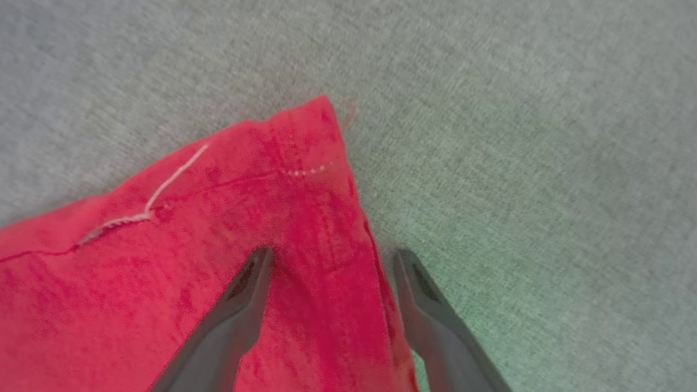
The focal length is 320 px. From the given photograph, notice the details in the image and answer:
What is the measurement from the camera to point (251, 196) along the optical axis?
0.096 m

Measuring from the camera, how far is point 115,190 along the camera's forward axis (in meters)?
0.090

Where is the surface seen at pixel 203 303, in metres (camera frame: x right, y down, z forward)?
(-0.046, 0.034, 0.097)

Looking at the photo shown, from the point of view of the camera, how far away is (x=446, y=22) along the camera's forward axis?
0.307 feet

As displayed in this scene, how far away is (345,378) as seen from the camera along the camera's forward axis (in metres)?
0.102

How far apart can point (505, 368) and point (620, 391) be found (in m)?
0.048

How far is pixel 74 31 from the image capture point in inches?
3.26

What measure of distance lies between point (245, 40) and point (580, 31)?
0.100 metres

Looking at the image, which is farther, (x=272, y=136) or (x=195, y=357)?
(x=272, y=136)

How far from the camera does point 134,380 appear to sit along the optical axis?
0.317ft

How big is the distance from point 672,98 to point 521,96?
0.054 metres

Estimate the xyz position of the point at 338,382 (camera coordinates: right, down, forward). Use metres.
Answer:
(-0.003, 0.061, 0.102)

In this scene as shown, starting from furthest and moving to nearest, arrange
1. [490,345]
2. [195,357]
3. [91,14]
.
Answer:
[490,345], [91,14], [195,357]

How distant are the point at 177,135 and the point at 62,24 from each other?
1.74 inches

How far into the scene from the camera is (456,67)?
95 millimetres

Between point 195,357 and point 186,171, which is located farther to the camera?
point 186,171

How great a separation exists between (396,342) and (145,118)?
0.102 meters

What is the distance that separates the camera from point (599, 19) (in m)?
0.100

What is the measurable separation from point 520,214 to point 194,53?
0.107m

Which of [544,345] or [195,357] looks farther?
[544,345]

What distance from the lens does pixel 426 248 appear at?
100 mm

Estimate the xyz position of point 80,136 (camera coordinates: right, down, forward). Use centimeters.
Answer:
(-7.8, -1.8, 8.7)

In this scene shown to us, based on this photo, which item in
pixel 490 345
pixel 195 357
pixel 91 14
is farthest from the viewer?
pixel 490 345
